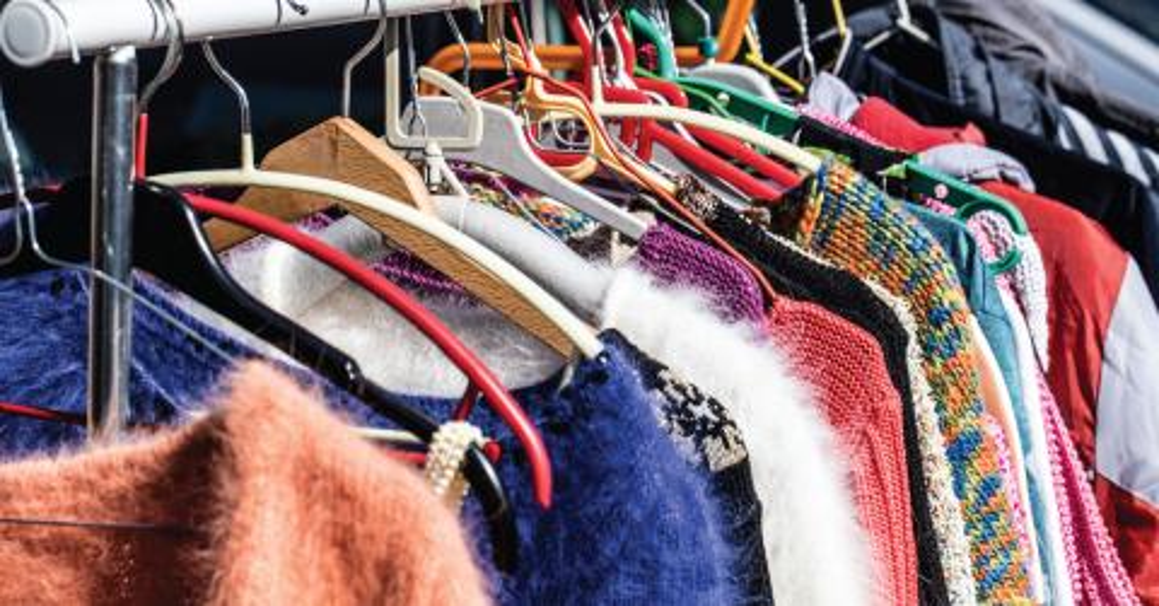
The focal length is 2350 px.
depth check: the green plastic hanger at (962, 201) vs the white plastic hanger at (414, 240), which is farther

The green plastic hanger, by depth.

